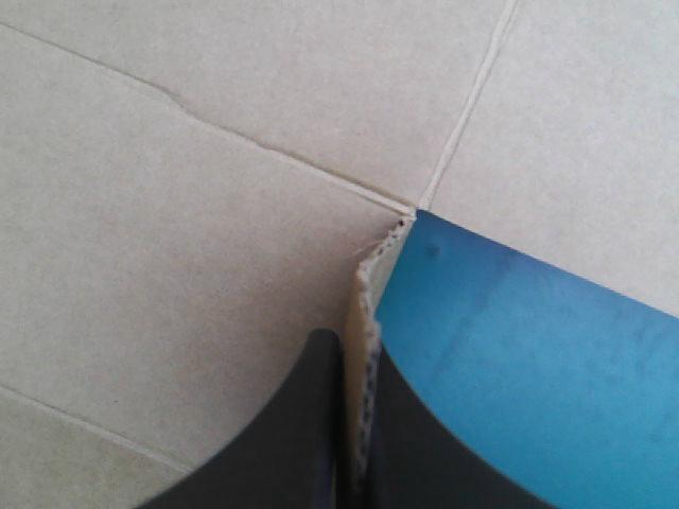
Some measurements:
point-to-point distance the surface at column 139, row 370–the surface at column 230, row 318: 4 cm
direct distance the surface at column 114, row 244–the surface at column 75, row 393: 6 cm
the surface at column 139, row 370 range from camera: 18 cm
